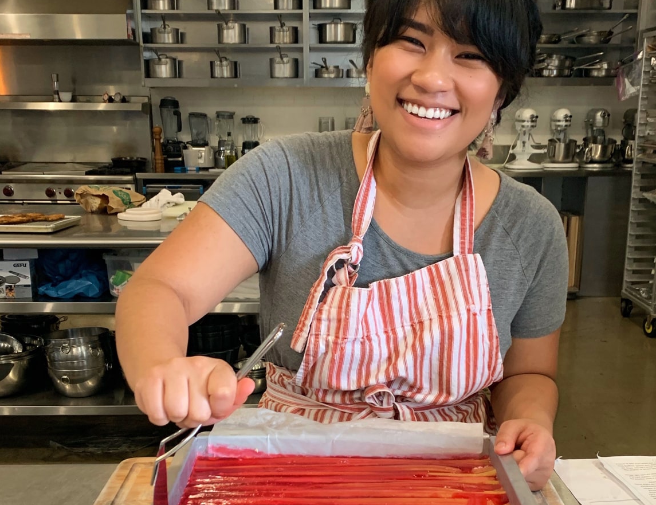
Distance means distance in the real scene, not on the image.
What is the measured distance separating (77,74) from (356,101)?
2.37 m

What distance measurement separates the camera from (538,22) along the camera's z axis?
103 centimetres

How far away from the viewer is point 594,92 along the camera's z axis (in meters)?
4.96

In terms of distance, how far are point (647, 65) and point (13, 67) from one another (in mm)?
4852

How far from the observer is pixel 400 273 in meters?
1.13

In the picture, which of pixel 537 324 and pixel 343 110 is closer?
pixel 537 324

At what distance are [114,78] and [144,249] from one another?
3361 mm

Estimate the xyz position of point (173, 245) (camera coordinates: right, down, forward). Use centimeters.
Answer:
(-26, -1, 101)

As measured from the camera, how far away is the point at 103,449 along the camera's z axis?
2539 mm

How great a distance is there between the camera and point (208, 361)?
69 centimetres

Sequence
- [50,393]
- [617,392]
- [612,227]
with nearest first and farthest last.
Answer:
[50,393], [617,392], [612,227]

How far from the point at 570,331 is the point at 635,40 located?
8.18 feet

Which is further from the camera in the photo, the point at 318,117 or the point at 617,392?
the point at 318,117

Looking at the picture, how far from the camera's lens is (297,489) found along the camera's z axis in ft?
2.62

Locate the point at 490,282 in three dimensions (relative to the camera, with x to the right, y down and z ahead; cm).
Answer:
(30, 6, 113)

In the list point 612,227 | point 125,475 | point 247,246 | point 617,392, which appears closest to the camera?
point 125,475

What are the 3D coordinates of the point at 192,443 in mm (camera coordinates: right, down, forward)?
(-187, 264, 840)

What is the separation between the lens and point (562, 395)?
3004mm

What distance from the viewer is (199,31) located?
501 centimetres

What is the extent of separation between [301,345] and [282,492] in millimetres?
319

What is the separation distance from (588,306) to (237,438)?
4014 millimetres

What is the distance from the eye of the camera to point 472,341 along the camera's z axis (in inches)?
42.0

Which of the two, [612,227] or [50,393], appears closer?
[50,393]
